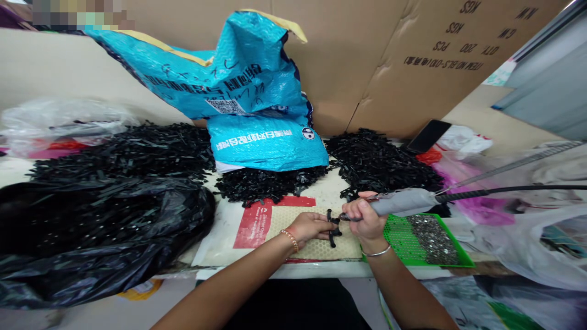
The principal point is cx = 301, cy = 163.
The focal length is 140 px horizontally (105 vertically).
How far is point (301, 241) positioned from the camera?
0.287m

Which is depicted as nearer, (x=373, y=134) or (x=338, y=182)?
(x=338, y=182)

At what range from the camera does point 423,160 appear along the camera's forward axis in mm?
576

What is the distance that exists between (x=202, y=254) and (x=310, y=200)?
0.305 m

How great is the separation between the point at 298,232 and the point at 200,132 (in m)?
0.576

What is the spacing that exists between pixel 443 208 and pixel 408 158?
0.223 m

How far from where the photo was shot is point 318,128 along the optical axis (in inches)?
24.25

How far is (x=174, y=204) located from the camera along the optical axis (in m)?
0.291

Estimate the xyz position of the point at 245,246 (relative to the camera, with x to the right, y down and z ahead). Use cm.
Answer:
(-13.3, 26.4, 34.4)

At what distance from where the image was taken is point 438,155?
569 millimetres

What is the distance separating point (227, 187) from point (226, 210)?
8.5 cm

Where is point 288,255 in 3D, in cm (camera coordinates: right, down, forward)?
(-2.4, 23.1, 27.0)

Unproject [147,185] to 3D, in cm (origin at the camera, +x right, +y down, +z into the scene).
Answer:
(-36.5, 7.0, 34.1)

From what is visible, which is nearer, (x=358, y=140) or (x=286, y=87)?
(x=286, y=87)

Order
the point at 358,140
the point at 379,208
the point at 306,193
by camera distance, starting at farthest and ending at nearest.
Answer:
the point at 358,140 → the point at 306,193 → the point at 379,208

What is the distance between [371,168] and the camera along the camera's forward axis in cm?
49.5

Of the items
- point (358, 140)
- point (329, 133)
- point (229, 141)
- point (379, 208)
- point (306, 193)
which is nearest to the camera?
point (379, 208)

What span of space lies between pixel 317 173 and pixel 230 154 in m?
0.273

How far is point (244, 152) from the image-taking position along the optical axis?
395mm

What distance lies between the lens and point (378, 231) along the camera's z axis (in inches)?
10.06

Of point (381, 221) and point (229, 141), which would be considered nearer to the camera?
point (381, 221)

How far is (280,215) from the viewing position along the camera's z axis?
1.274 feet

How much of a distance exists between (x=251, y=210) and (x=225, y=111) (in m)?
0.358
